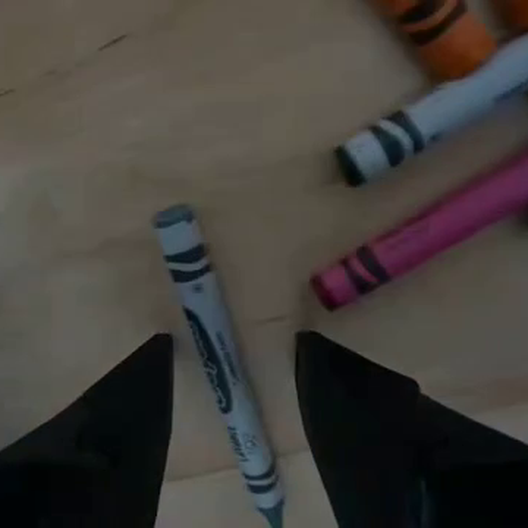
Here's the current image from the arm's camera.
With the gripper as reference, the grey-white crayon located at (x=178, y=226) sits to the left.
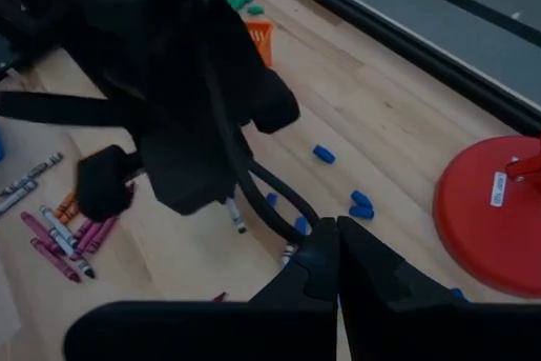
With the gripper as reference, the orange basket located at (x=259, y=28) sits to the left.
